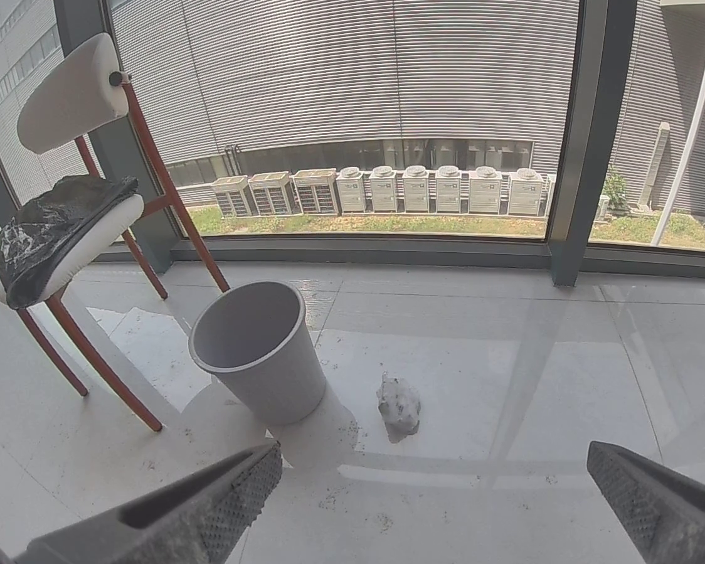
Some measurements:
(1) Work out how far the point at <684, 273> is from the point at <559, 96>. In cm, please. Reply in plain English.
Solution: Just about 72.4 centimeters.
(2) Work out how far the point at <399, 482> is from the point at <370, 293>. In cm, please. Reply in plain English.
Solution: Just about 53.6 centimeters.
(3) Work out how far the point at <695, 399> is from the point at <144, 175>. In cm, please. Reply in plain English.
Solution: Just about 183.3 centimeters.
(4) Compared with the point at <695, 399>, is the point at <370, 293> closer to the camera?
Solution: no
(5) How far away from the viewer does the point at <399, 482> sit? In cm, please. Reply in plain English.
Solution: Its depth is about 53.8 centimeters.
